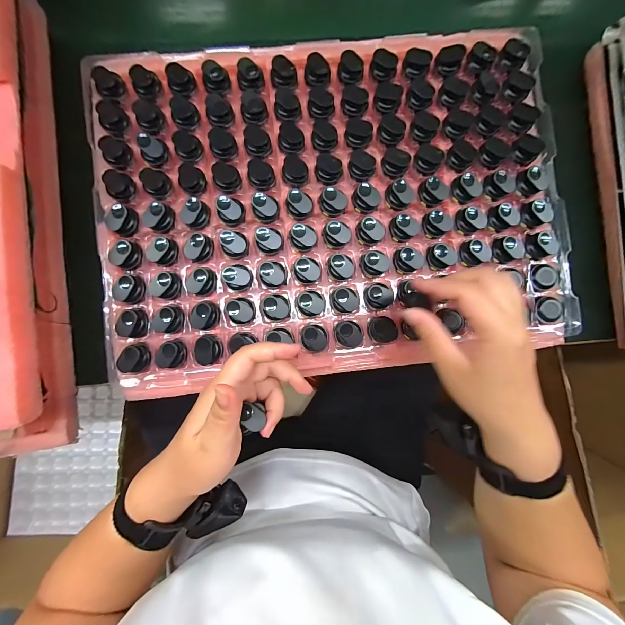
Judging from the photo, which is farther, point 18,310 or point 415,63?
point 415,63

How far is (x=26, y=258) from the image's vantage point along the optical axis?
233mm

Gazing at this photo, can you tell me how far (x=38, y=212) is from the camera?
28.2cm

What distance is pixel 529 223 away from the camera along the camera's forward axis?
302mm

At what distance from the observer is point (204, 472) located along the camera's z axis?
0.187 m

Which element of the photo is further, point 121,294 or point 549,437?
point 121,294

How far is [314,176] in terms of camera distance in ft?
0.984

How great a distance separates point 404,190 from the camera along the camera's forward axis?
0.291 m

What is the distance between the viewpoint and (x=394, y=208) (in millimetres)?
303

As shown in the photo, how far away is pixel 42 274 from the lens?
0.279 metres

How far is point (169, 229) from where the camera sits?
29.2 cm

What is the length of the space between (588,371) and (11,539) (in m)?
1.576

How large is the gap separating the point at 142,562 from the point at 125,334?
0.695 feet

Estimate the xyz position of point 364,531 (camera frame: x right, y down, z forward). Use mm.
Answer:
(46, 193, 238)

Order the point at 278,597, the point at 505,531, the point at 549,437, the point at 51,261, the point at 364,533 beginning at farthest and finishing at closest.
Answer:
the point at 51,261
the point at 505,531
the point at 364,533
the point at 549,437
the point at 278,597

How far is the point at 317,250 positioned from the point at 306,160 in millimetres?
102

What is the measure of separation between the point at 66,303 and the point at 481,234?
0.472 metres

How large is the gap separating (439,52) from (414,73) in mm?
33

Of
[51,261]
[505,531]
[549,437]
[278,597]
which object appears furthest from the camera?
[51,261]

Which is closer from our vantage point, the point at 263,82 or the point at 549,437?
the point at 549,437

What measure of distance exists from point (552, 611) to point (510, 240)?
312 mm

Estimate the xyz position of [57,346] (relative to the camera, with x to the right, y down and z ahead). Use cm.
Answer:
(-27.2, 3.7, 28.9)

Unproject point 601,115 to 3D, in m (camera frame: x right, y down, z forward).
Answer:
(0.349, -0.237, 0.326)
